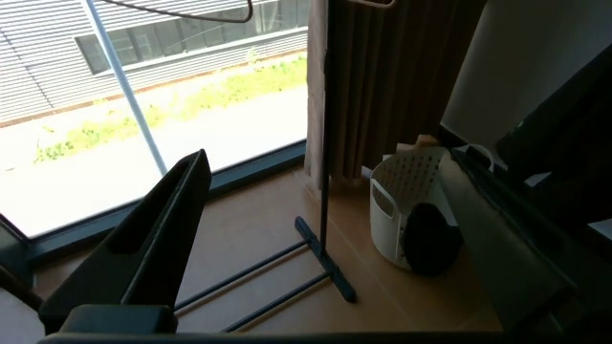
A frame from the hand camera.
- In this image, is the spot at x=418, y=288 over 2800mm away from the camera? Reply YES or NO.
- NO
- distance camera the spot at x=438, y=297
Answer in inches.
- ~47.9in
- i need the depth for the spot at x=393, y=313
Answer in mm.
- ~1171mm
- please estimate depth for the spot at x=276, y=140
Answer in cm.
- ~182.0cm
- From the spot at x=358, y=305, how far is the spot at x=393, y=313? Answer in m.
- ~0.134m
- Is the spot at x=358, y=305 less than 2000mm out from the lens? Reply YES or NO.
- YES
